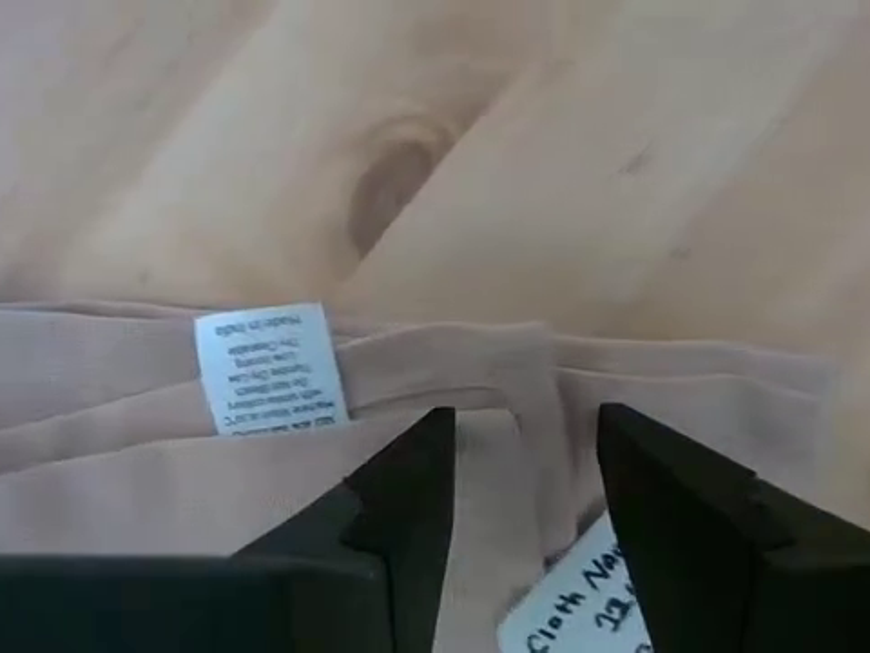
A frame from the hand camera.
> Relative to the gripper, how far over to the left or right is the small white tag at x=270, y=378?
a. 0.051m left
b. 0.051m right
a
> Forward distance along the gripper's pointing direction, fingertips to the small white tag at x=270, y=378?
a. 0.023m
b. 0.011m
b
